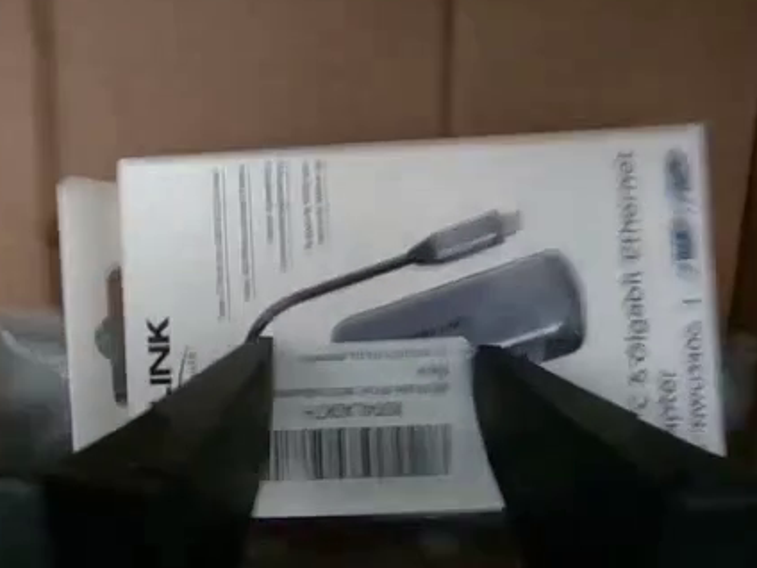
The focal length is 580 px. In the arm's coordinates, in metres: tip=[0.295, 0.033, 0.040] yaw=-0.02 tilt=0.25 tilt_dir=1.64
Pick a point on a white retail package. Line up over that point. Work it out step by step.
White retail package: at (461, 267)
Spot straight below the gripper: (373, 368)
Gap right in the picture ≈ 0.017 m
Gap up in the picture ≈ 0.019 m
Picture right, in the arm's axes = (cos(yaw), sin(yaw)) = (cos(-0.02), sin(-0.02)) = (1.000, -0.020)
Picture up, in the arm's axes = (-sin(yaw), cos(yaw)) = (0.020, 1.000)
Move = gap right · picture right + gap up · picture up = 0.017 · (1.000, -0.020) + 0.019 · (0.020, 1.000) = (0.017, 0.019) m
New position = tip + move = (0.295, 0.033) + (0.017, 0.019) = (0.312, 0.052) m
Length of the move = √(0.017² + 0.019²) = 0.025 m
Lined up before moving (within 0.02 m)? 0.025 ≥ 0.02, so no
